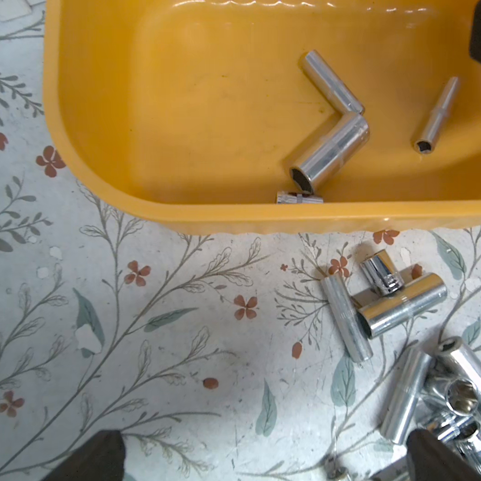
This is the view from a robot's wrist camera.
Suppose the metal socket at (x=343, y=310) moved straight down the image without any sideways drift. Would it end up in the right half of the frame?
yes
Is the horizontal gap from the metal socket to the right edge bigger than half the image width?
no
